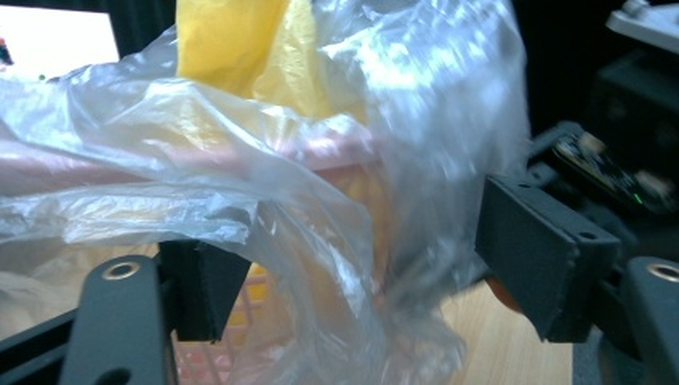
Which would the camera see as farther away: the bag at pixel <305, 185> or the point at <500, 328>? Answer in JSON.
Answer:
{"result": "point at <500, 328>"}
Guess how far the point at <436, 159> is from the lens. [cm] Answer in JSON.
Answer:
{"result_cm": 9.6}
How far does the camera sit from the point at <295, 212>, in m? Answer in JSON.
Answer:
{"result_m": 0.089}
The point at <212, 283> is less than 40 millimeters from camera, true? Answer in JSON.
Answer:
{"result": false}
